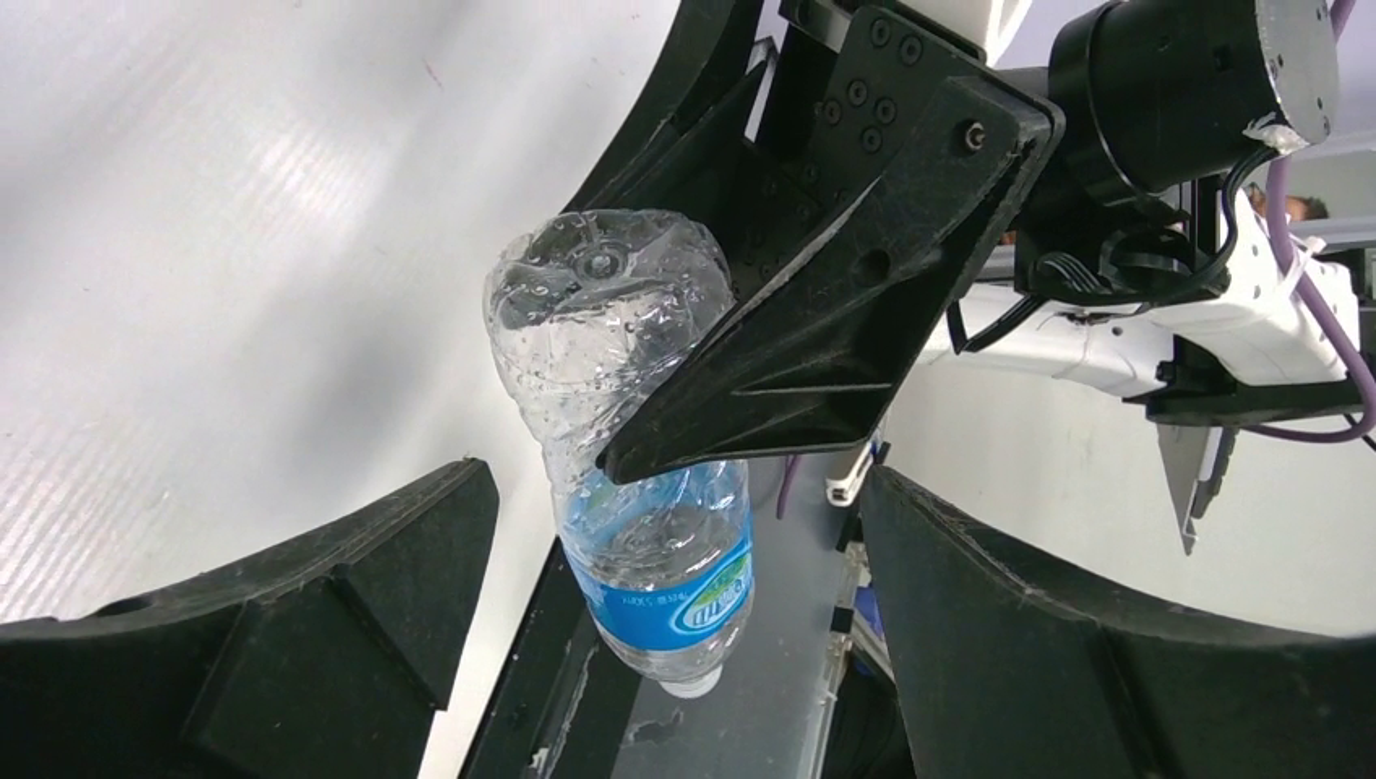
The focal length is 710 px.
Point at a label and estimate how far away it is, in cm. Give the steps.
Pixel: (661, 620)
Endpoints: (592, 611), (751, 583)
Size in the image = √((751 - 592)² + (611 - 583)²) = 161 px
True size ≈ 5.6 cm
Distance from the camera = focal length · true size / size in the image = 710 · 5.6 / 161 = 24.7 cm
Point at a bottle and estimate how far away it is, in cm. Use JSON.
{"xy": [609, 288], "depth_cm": 16.9}
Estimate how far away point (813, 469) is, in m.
0.79
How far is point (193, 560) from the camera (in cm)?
25.6
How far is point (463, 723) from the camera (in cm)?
36.7
